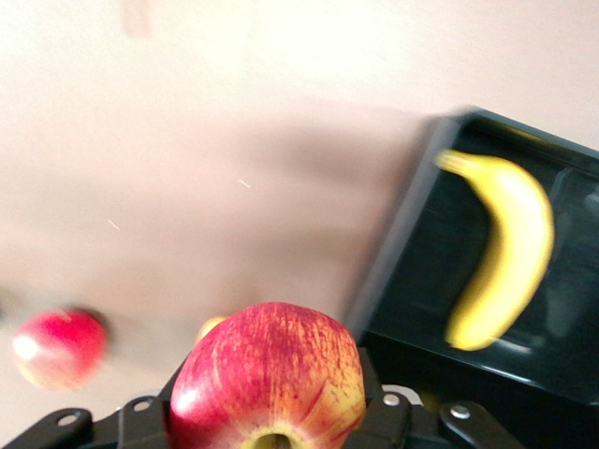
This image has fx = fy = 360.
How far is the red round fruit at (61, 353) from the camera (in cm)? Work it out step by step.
Real size ≈ 8.3 cm
Opposite edges: (56, 310), (66, 390)
Size in the image = √((66 − 56)² + (390 − 310)²) = 81 px
Distance from the camera = focal length × real size ÷ size in the image = 360 × 8.3 ÷ 81 = 36.9 cm
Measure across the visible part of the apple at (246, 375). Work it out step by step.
Real size ≈ 5.9 cm
Opposite edges: (178, 375), (362, 375)
Size in the image = 362 − 178 = 184 px
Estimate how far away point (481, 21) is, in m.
0.271
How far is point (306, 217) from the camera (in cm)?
34.2
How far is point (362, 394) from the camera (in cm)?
11.6
